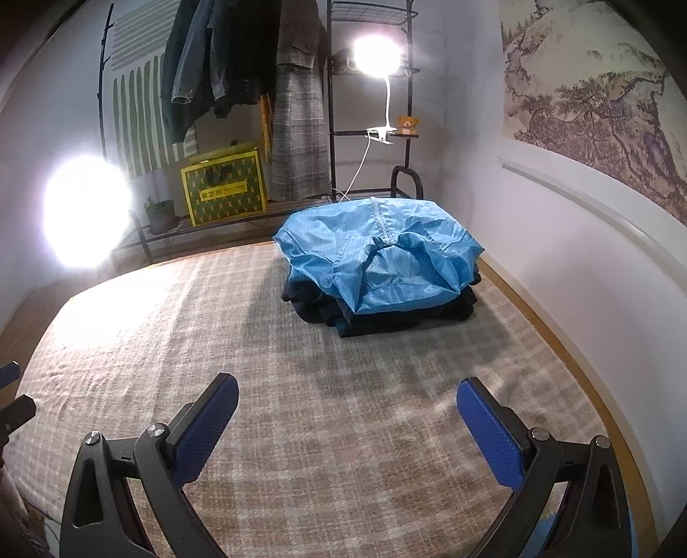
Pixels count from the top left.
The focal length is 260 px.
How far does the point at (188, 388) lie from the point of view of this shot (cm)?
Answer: 29.4 cm from the camera.
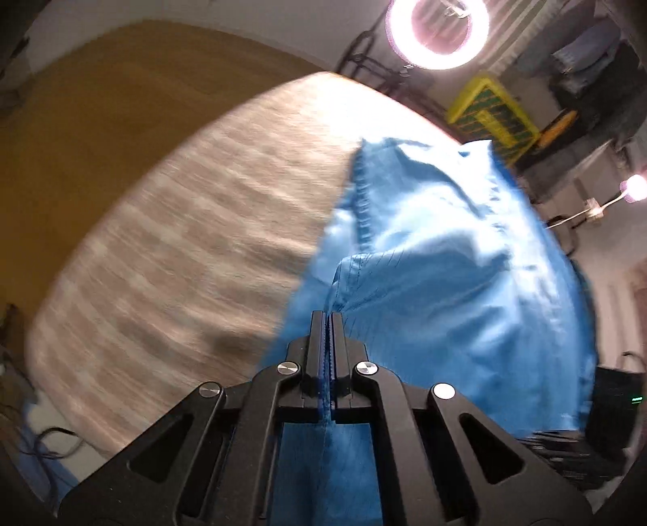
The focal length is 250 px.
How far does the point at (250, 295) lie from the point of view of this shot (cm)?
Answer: 15.3 cm from the camera.
